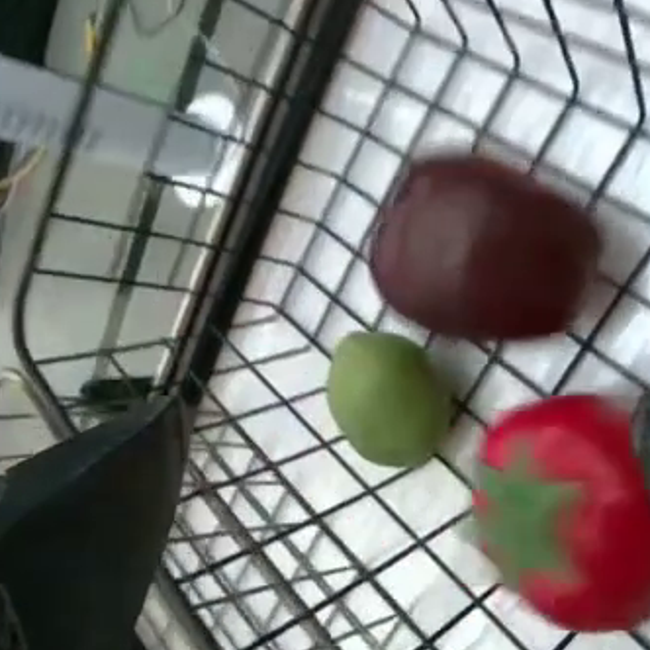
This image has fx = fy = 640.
**Question:** Please give the horizontal and the vertical move that line up the jaws with the red tomato at column 578, row 515. I need it in centimeters.
**Answer:** 5.1 right; 5.4 down

**Question:** Report the distance the red tomato at column 578, row 515 lies ahead of the fingertips along the gripper's heading. I need it in centimeters.
**Answer:** 4.6

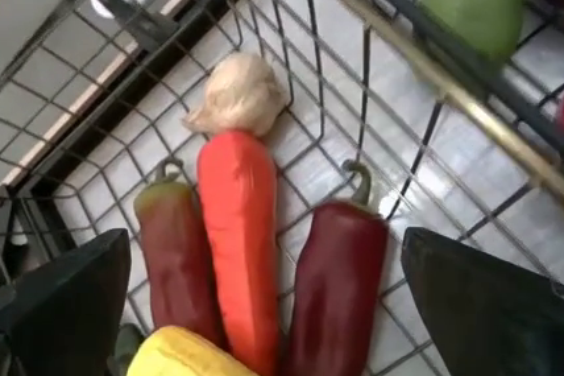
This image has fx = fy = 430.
**Question:** Please give the horizontal and the vertical move that line up the jaws with the corn cob at column 198, row 370. I need it in centimeters.
**Answer:** 2.3 left; 8.5 down

**Question:** Report the distance the corn cob at column 198, row 370 lies ahead of the fingertips along the gripper's heading. I need it in centimeters.
**Answer:** 4.6

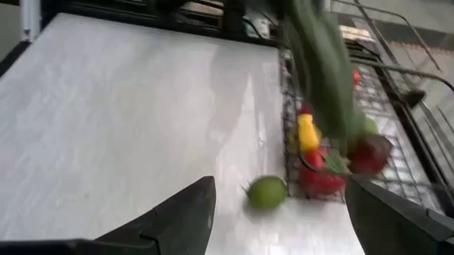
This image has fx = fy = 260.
**Question:** Please give the horizontal and the vertical move that line up the jaws with the vegetable at column 322, row 71. I need it in centimeters.
**Answer:** 3.2 right; 4.1 up

**Question:** Report the distance the vegetable at column 322, row 71 lies ahead of the fingertips along the gripper's heading. I need it in centimeters.
**Answer:** 8.0

